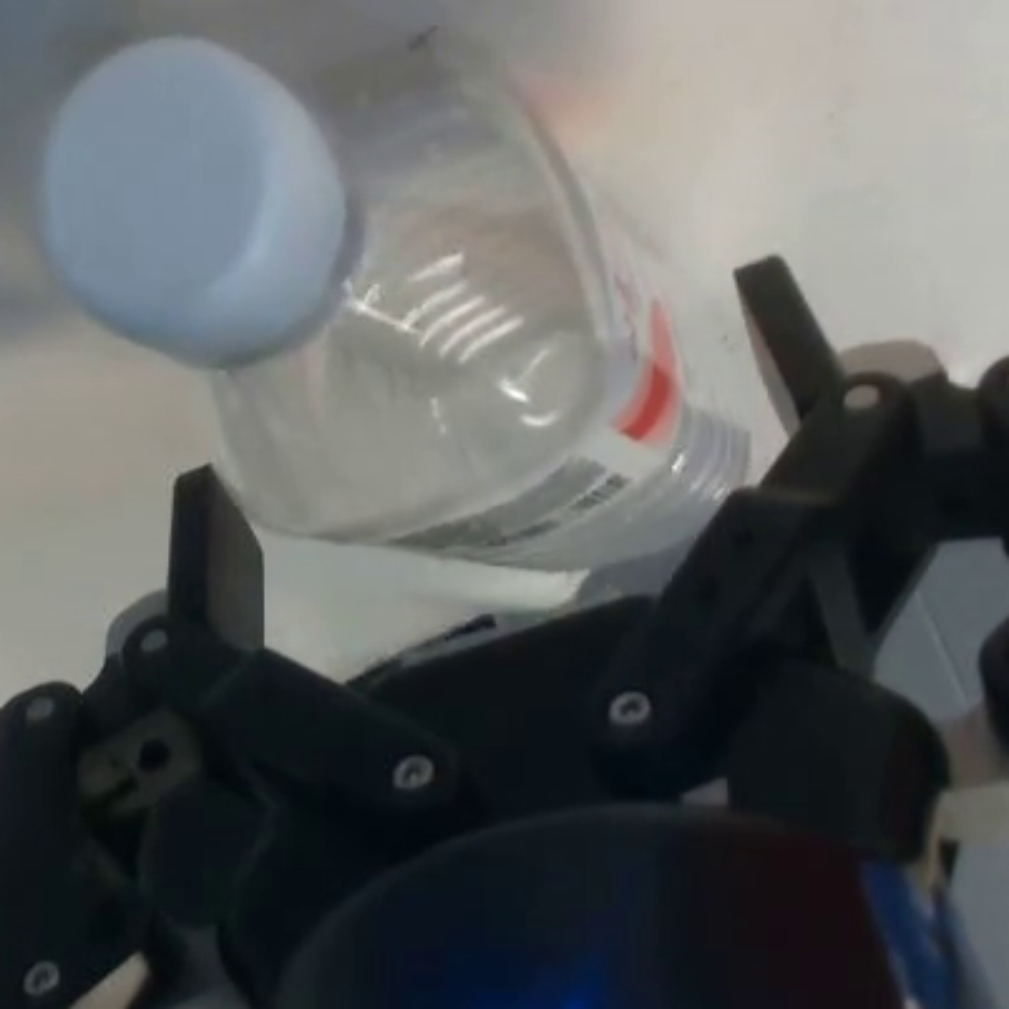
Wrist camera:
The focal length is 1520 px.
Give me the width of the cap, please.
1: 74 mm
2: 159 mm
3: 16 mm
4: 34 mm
4
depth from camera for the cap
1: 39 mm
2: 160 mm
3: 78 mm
2
